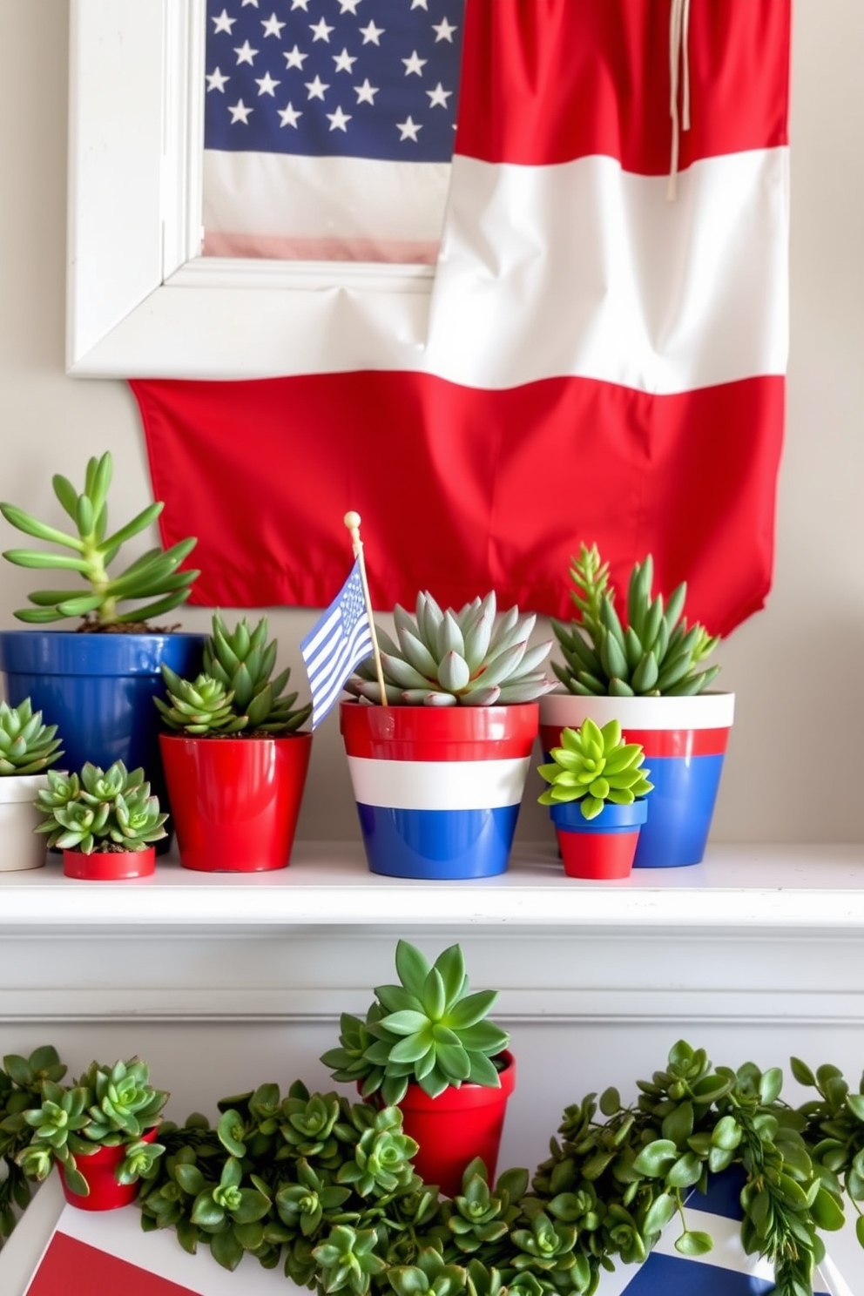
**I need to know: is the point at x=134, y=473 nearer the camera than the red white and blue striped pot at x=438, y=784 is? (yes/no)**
No.

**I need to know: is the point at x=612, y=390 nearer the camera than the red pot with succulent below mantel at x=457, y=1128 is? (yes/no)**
No.

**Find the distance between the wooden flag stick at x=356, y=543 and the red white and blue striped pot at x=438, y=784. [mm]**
149

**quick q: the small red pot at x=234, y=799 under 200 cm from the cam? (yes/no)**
Yes.

